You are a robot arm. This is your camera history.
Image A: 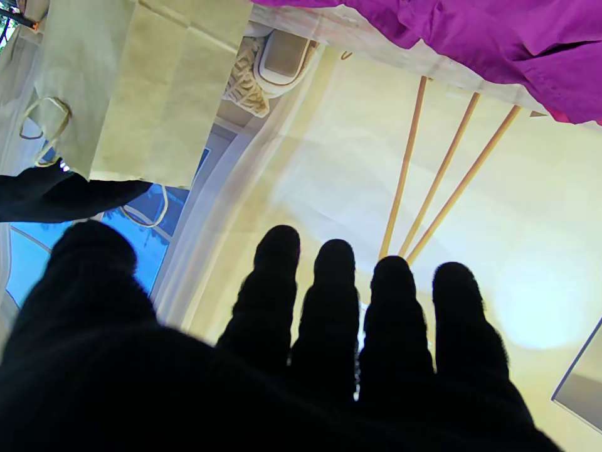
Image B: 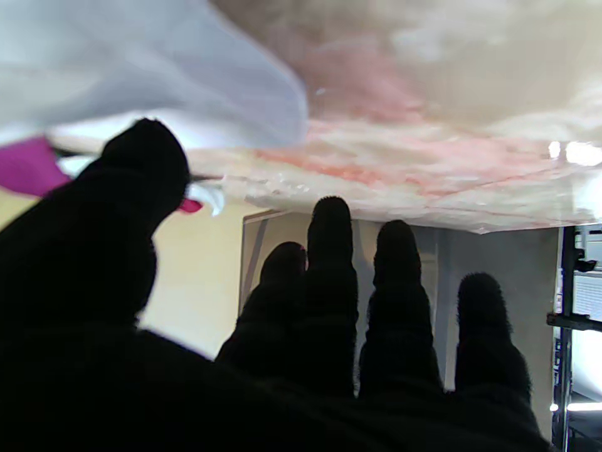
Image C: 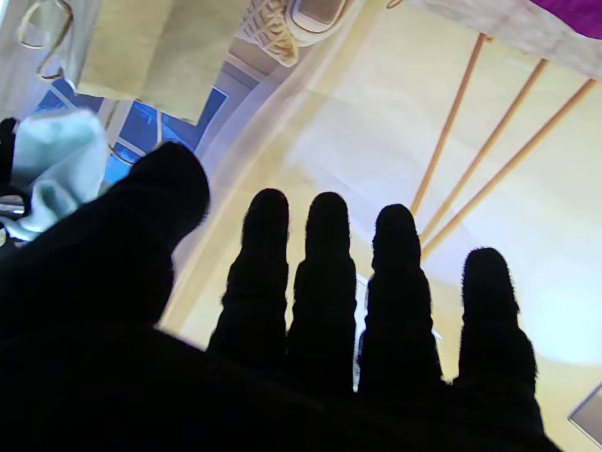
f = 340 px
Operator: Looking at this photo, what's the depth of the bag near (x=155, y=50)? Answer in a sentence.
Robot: The distance between the camera and the bag near (x=155, y=50) comes out to 270 millimetres.
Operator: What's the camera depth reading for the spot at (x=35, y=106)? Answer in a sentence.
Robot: The depth at the spot at (x=35, y=106) is 773 millimetres.
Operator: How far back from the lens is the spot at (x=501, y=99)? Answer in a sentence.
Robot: The camera sees the spot at (x=501, y=99) at a depth of 506 millimetres.
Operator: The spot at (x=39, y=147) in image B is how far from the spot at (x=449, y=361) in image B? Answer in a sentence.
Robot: The real-world distance between the spot at (x=449, y=361) in image B and the spot at (x=39, y=147) in image B is approximately 599 millimetres.
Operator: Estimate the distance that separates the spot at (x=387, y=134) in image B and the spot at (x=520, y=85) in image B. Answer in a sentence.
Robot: The Euclidean distance from the spot at (x=387, y=134) in image B to the spot at (x=520, y=85) in image B measures 60 millimetres.
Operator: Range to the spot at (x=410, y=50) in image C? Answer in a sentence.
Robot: Looking through the camera, the spot at (x=410, y=50) in image C is about 570 millimetres away.
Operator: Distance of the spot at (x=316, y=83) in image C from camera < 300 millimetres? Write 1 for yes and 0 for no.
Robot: 0
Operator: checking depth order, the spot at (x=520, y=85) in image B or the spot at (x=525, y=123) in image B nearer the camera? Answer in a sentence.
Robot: Comparing the spot at (x=520, y=85) in image B with the spot at (x=525, y=123) in image B, the nearer to the camera is the spot at (x=520, y=85) in image B.
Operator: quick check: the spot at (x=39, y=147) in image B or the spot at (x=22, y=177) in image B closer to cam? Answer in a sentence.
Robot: Looking at the spot at (x=39, y=147) in image B and the spot at (x=22, y=177) in image B, the camera sits closer to the spot at (x=39, y=147) in image B.
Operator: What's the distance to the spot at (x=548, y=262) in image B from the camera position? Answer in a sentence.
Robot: Relative to the camera, the spot at (x=548, y=262) in image B sits at a depth of 558 millimetres.
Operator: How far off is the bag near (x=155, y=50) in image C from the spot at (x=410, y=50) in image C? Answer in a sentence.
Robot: The direct distance between the spot at (x=410, y=50) in image C and the bag near (x=155, y=50) in image C works out to 453 millimetres.
